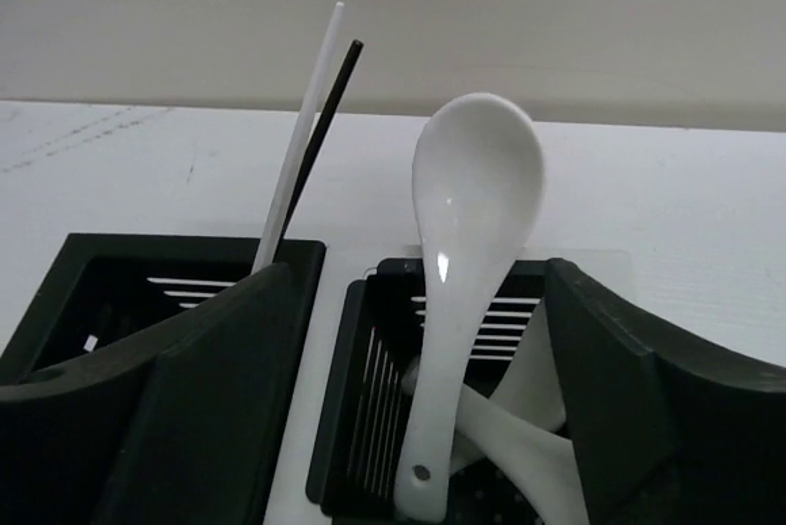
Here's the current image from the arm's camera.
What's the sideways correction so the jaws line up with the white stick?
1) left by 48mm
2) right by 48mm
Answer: 1
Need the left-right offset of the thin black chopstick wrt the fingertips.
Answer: Left by 18mm.
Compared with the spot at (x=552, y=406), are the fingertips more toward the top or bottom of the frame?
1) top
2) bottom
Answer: 1
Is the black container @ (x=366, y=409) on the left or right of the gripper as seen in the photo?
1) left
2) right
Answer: 1
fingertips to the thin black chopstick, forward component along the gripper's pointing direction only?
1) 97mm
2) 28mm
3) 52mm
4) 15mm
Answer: 3
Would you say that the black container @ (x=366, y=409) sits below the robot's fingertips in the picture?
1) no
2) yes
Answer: 2
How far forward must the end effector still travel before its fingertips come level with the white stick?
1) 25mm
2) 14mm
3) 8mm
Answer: 1
